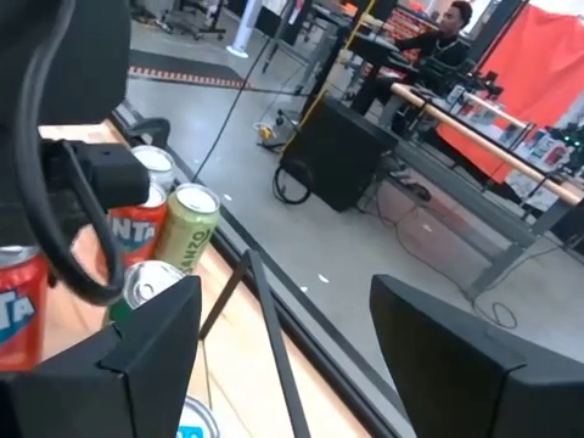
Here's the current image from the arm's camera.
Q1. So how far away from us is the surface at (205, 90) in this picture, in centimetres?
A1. Roughly 334.2 cm.

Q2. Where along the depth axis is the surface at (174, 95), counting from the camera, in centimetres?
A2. Roughly 301.8 cm from the viewpoint.

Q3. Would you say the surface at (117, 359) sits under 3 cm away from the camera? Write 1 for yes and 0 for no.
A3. 0

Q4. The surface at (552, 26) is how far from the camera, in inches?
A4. Looks like 120.4 in.

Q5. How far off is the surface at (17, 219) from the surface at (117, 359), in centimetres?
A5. Around 14.7 cm, point to point.

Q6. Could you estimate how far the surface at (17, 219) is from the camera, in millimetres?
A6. It's 167 mm away.

